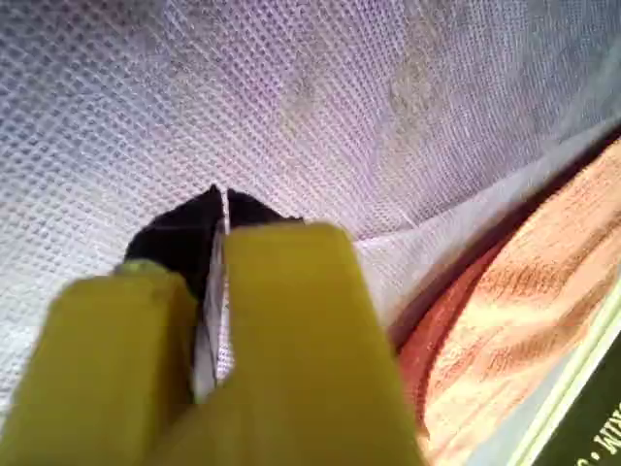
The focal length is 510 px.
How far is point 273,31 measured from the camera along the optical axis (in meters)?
0.09

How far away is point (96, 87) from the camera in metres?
0.08

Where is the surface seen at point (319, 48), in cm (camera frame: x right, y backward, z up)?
(0.6, -9.6, 3.6)

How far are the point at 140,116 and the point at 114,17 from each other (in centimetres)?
1.6

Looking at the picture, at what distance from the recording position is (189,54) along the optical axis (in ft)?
0.27

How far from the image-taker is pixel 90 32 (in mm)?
72

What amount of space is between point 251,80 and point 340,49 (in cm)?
2.0

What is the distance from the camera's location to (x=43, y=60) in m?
0.07

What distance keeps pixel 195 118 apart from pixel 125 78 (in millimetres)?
14

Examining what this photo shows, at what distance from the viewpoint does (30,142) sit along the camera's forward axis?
0.241 feet

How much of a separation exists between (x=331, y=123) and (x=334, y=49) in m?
0.01

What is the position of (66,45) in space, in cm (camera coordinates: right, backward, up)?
(-3.1, -7.1, 2.7)

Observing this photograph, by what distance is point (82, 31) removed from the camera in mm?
72

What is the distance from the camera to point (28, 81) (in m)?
0.07

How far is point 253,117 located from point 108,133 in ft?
0.09

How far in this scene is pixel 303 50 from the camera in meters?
0.10

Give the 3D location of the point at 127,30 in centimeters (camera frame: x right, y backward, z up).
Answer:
(-2.4, -7.4, 3.1)
